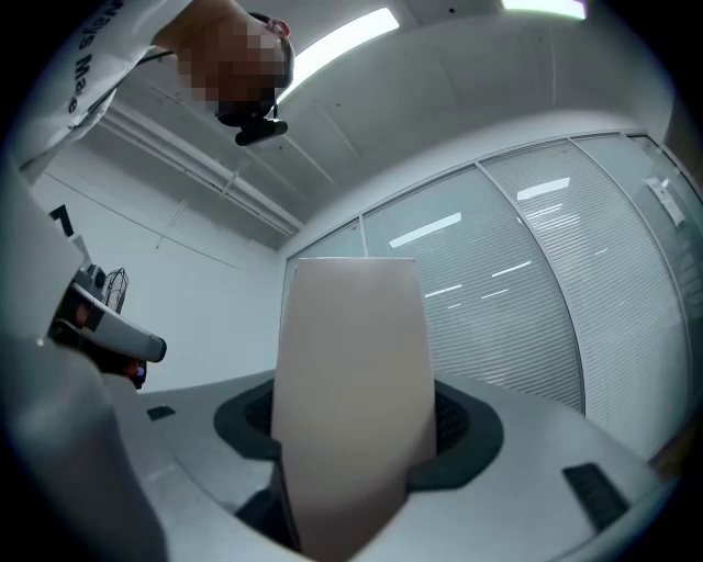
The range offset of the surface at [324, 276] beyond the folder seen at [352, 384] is 2.4 centimetres.
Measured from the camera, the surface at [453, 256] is 93.7 centimetres away.
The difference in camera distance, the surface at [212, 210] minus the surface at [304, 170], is -60.4 centimetres.
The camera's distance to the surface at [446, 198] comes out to 108.1 centimetres.
